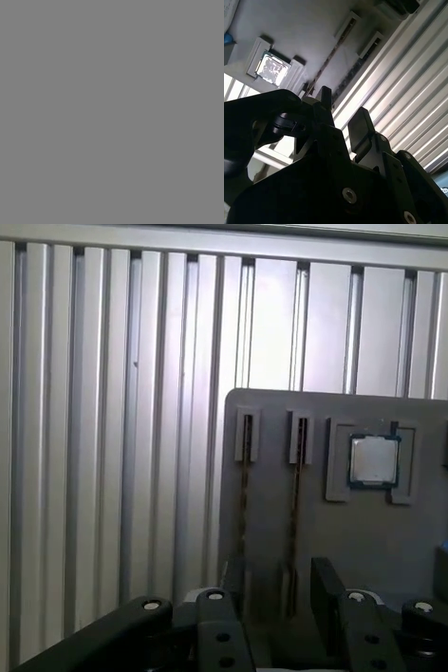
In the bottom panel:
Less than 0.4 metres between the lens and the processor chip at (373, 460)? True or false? True
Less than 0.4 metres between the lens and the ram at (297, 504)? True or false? True
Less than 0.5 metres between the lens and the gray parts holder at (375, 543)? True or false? True
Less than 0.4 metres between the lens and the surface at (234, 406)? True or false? True
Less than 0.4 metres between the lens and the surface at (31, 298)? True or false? True
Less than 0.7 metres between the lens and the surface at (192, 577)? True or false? True
